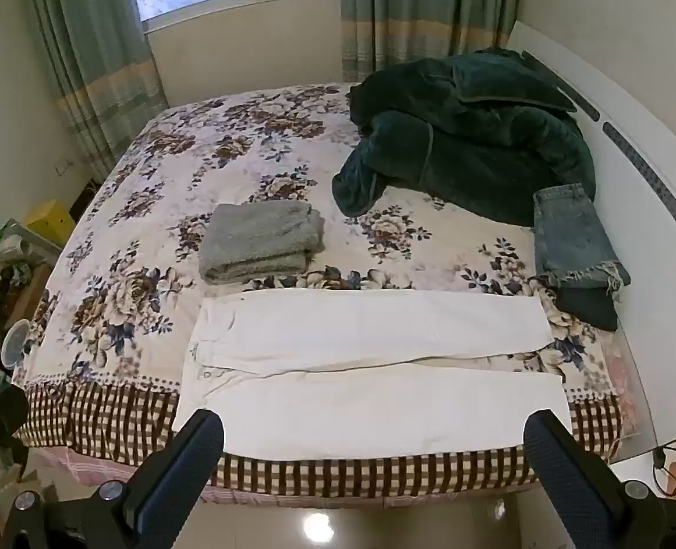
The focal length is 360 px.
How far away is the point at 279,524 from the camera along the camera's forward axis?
0.90m

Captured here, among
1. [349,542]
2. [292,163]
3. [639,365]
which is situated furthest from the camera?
[292,163]

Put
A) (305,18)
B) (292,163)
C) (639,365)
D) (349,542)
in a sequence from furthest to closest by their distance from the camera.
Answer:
(305,18) > (292,163) > (349,542) > (639,365)

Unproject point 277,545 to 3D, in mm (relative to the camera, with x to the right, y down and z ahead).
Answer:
(-211, 821, 854)

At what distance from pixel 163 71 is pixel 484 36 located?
180.7cm

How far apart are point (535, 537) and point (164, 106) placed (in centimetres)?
271.5

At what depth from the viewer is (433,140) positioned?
0.94m

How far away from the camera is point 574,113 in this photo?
95.9 centimetres

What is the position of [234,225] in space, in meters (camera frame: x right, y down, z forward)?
(-0.275, -0.132, 0.916)

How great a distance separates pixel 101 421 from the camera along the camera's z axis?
655mm

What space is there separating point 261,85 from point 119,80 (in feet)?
2.96

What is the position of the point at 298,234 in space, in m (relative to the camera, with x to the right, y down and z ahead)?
(-0.097, -0.100, 0.883)

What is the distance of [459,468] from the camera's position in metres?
0.58

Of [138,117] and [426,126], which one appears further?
[138,117]

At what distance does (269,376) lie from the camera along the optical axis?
72.7cm

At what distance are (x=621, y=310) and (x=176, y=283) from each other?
1.23 metres

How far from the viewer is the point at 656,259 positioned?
63.0 cm

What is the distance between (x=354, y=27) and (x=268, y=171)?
3.279ft

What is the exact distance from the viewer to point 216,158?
1.28m

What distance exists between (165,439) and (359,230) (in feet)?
2.38

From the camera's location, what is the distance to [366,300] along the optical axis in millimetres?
839

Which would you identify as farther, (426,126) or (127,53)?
(127,53)
